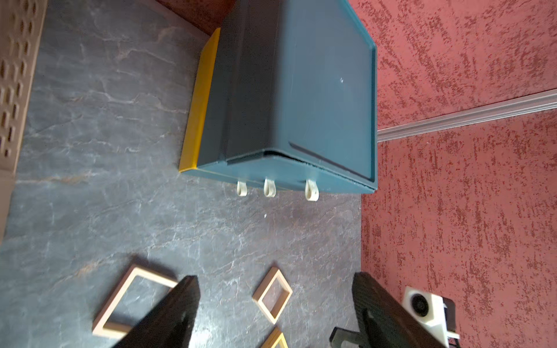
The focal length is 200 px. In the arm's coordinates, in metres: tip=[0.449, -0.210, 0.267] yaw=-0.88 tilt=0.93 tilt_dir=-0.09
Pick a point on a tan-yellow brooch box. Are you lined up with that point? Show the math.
Tan-yellow brooch box: at (273, 337)
Where the gripper would land, going straight down: (154, 229)
Error right in the picture ≈ 0.222 m
Error up in the picture ≈ -0.220 m
Picture right, in the arm's axes = (cos(yaw), sin(yaw)) = (cos(-0.88), sin(-0.88)) = (0.637, -0.771)
Picture up, in the arm's axes = (-sin(yaw), cos(yaw)) = (0.771, 0.637)
Move = error right × picture right + error up × picture up = 0.222 × (0.637, -0.771) + (-0.220) × (0.771, 0.637) = (-0.028, -0.311) m
Goal = tip + move = (0.449, -0.210) + (-0.028, -0.311) = (0.421, -0.521) m
Length of the move = √((-0.028)² + (-0.311)²) = 0.312 m
Lined up (within 0.02 m)? 0.312 ≥ 0.02, so no
